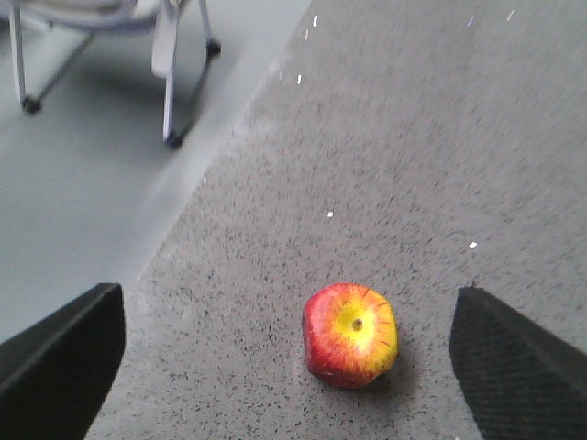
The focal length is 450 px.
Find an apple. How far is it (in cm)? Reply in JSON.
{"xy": [351, 343], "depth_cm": 31.1}
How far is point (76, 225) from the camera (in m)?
1.350
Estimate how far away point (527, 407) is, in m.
0.083
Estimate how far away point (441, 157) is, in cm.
49.9
